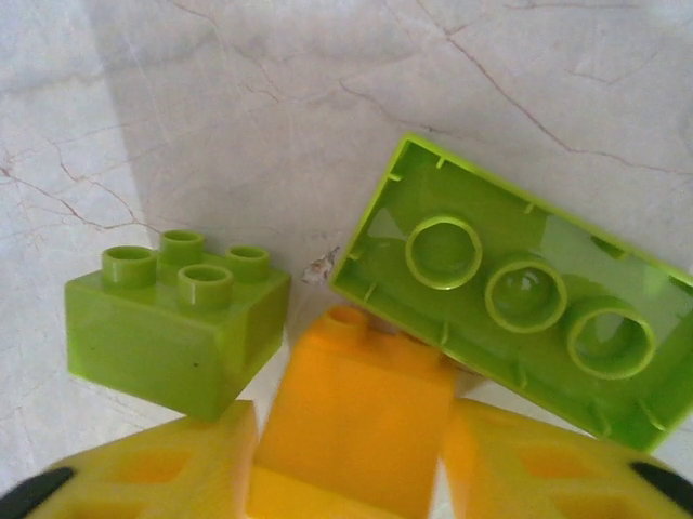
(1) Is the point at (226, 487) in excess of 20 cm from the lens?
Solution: No.
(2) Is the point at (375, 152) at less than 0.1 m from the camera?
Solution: Yes.
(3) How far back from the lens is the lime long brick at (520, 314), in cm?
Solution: Around 7.5 cm.
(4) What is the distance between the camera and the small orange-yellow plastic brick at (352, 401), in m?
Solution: 0.080 m from the camera.
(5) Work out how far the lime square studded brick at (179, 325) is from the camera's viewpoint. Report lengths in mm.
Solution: The depth is 70 mm.
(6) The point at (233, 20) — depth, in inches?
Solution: Roughly 3.4 in.
